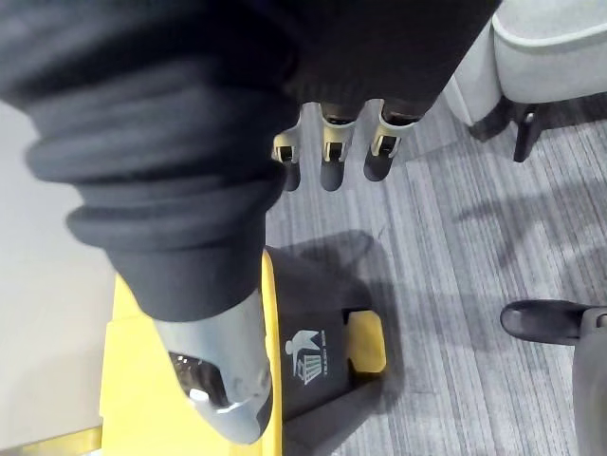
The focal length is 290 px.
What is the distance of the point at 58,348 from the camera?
40.2cm

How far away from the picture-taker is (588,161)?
49.7cm

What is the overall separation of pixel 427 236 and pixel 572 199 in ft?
0.807

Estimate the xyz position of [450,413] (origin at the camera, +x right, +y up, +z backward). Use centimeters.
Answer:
(29.7, -33.6, -54.1)

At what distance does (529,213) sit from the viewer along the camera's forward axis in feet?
1.746

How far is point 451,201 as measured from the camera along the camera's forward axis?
0.608 metres

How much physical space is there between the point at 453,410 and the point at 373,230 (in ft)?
1.298

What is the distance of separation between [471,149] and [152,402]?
723 millimetres

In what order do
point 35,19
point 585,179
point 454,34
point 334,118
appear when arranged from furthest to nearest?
point 585,179 → point 334,118 → point 454,34 → point 35,19

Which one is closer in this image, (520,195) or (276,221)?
(520,195)

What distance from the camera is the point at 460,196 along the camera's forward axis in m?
0.602

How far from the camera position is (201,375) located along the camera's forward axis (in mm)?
66

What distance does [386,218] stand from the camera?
681mm

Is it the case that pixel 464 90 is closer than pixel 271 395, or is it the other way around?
pixel 271 395

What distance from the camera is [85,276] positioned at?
1.483 ft

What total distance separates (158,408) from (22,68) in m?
0.416

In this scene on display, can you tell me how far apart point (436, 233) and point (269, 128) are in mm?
637

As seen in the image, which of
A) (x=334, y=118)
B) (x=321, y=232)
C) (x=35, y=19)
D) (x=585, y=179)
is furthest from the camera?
(x=321, y=232)

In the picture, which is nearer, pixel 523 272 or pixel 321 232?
pixel 523 272

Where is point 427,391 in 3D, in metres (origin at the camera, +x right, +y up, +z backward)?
(0.263, -0.308, -0.568)

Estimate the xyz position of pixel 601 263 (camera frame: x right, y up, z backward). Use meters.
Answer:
(0.510, -0.044, -0.465)

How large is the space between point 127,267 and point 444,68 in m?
0.090

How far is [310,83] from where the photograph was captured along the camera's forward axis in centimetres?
6.6
